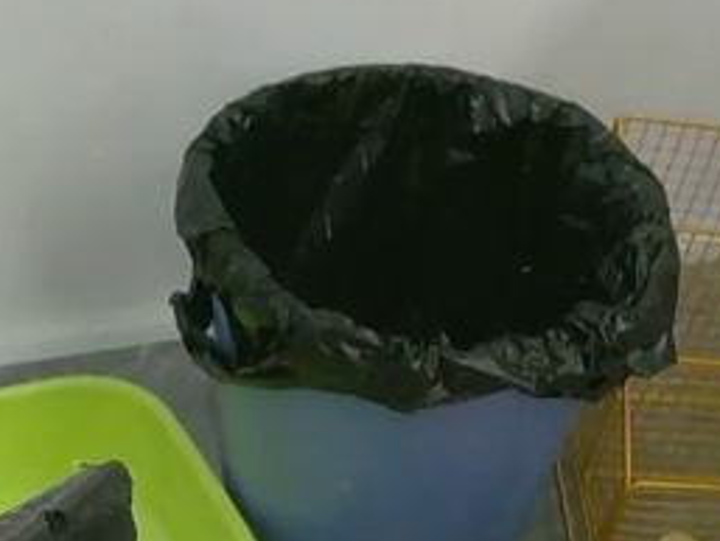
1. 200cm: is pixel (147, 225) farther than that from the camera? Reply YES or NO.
NO
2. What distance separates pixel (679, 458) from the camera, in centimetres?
Close to 82cm.
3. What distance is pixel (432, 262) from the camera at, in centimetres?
Estimated at 73cm.
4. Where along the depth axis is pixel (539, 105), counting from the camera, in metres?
I'd estimate 0.65m.
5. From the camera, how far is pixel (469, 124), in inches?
Roughly 26in from the viewpoint.
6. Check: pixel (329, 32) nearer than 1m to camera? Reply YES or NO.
YES
